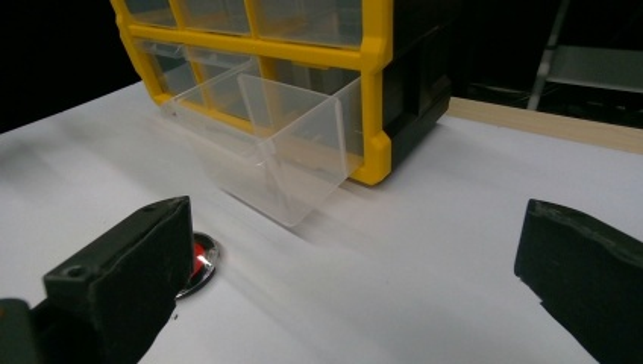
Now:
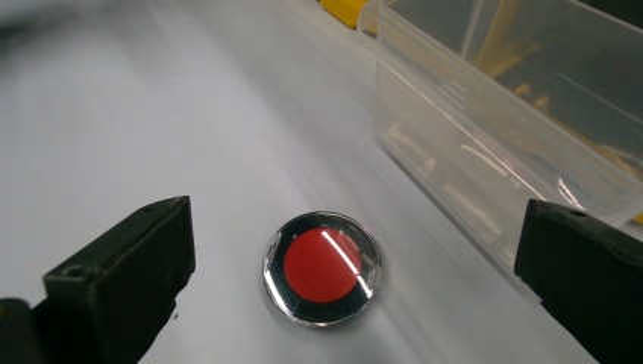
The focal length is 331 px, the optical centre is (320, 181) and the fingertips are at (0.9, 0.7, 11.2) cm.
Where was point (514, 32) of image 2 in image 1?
[289, 106]
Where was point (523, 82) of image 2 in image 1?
[305, 130]
